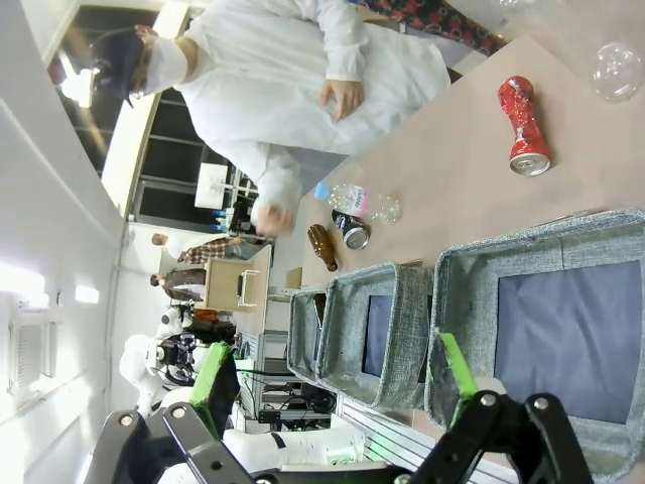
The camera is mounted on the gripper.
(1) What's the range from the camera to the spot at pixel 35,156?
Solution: approx. 207.1 cm
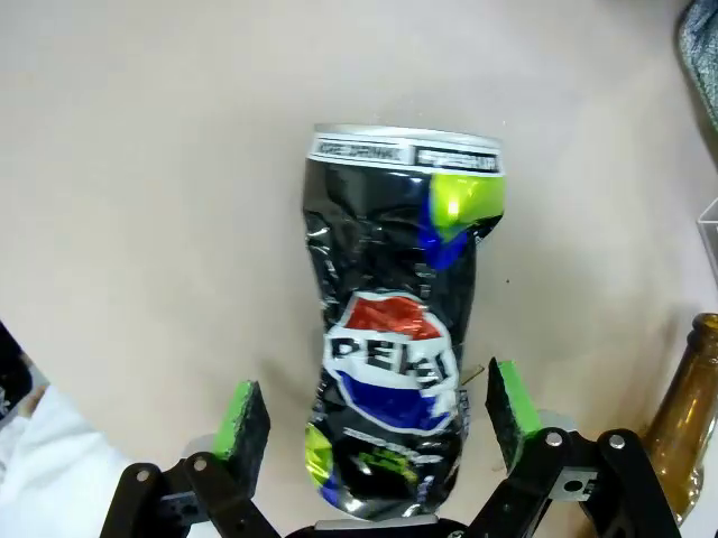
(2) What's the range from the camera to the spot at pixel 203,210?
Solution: approx. 15.0 cm
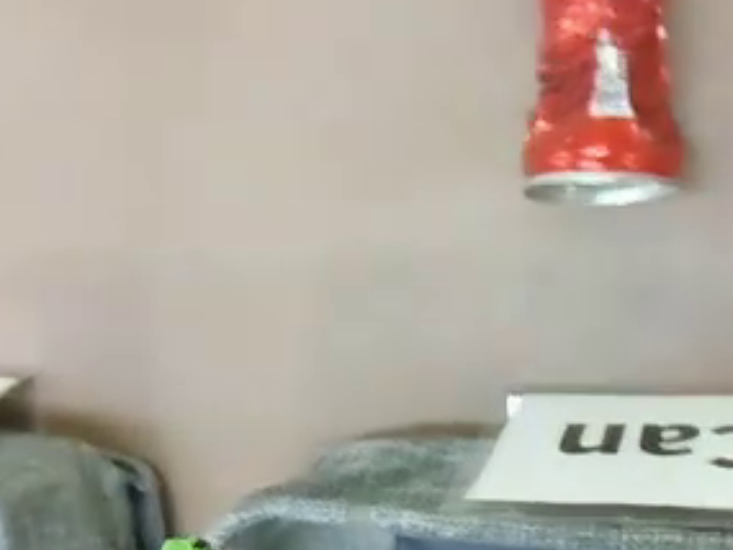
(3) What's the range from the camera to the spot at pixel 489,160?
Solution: approx. 33.9 cm
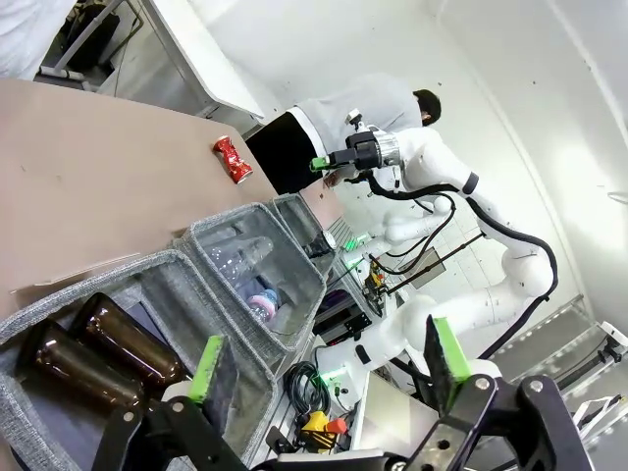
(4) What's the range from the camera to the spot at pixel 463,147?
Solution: approx. 281.8 cm
